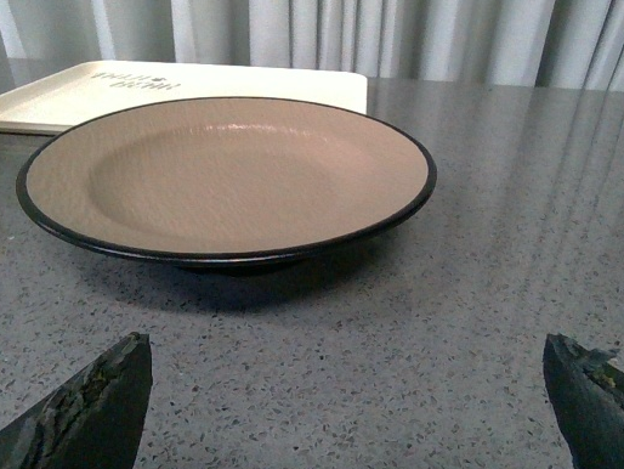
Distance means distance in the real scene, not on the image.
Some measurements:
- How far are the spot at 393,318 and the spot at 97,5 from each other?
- About 66.8 cm
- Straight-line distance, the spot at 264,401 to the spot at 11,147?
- About 35.5 cm
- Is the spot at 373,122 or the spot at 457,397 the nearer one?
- The spot at 457,397
